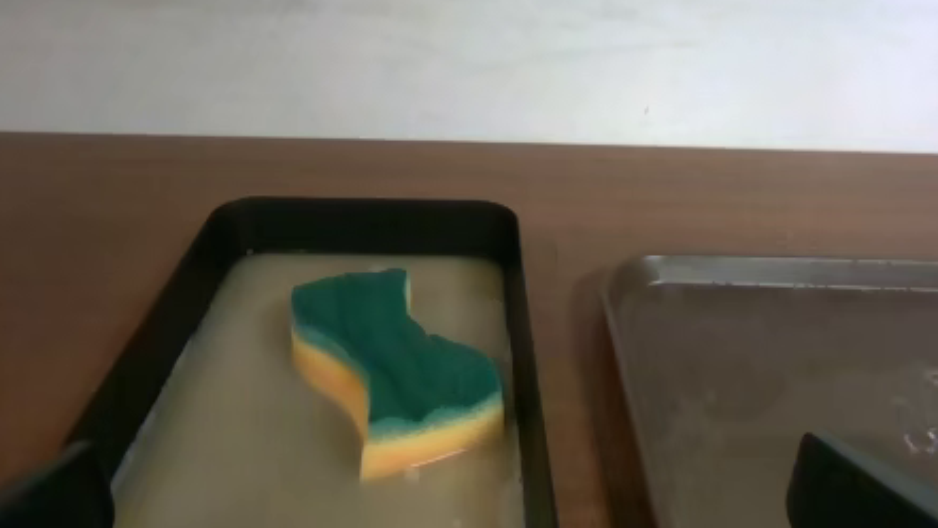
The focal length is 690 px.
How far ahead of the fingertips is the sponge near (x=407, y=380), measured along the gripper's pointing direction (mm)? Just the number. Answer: 178
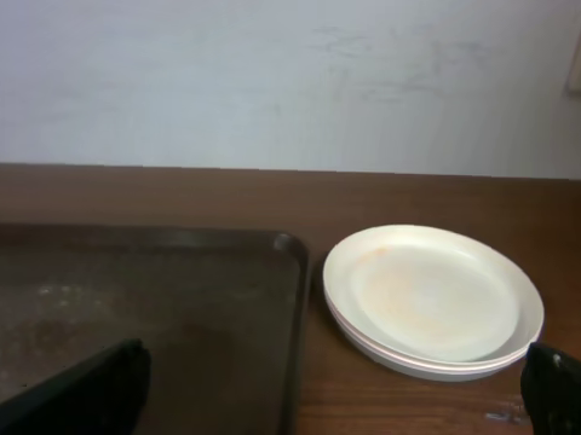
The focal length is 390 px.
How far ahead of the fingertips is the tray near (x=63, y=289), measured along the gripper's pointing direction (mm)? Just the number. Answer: 227
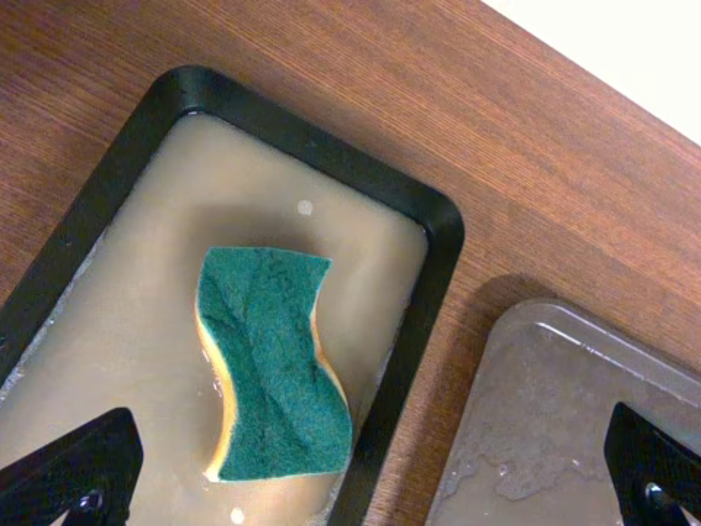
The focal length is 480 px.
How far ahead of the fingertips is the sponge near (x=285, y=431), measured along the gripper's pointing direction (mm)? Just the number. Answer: 103
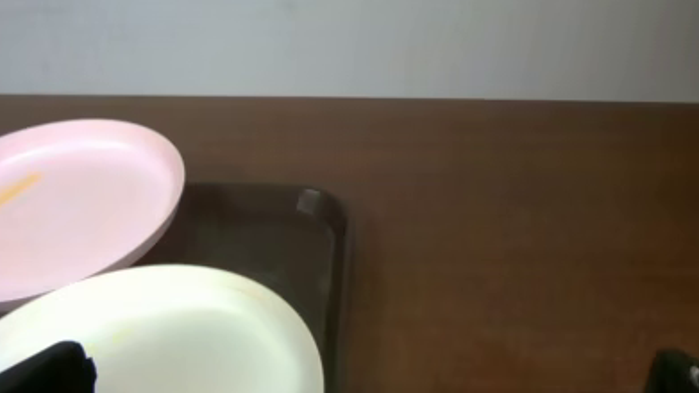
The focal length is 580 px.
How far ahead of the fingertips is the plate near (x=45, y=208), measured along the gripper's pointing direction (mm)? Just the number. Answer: 294
